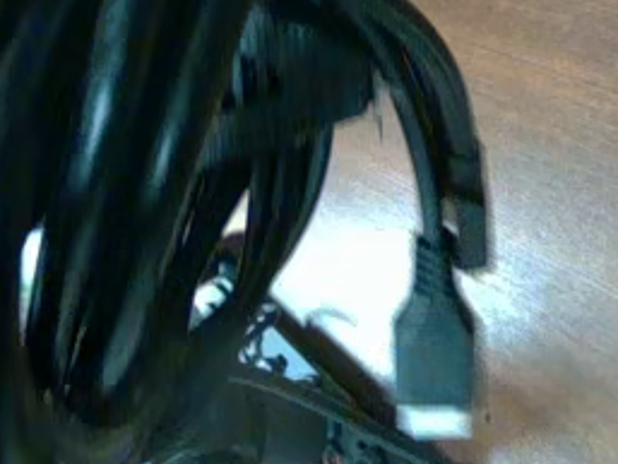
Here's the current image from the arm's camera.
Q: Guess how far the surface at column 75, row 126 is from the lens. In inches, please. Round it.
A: It's roughly 3 in from the lens.
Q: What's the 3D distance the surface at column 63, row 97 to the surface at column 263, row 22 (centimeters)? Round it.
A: Around 6 cm, point to point.
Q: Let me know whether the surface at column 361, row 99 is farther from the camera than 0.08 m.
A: yes
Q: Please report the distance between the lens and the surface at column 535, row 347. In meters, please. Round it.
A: 0.46 m.
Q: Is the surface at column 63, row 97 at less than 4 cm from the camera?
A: no
